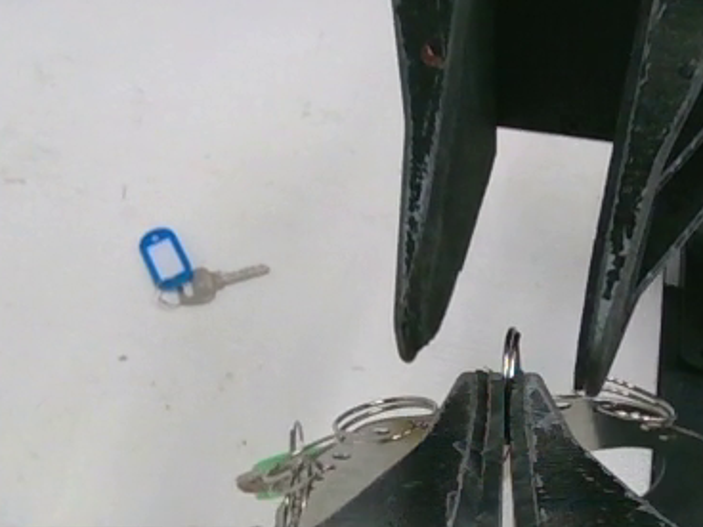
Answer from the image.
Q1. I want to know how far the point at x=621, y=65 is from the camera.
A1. 187 millimetres

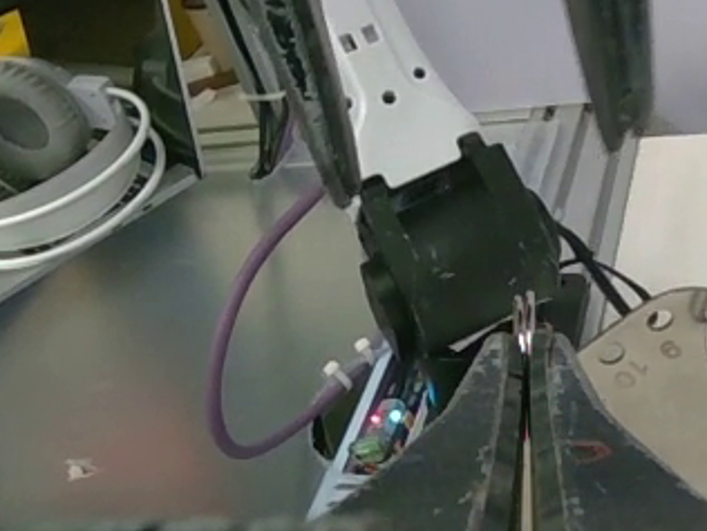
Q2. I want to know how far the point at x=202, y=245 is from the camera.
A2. 725 millimetres

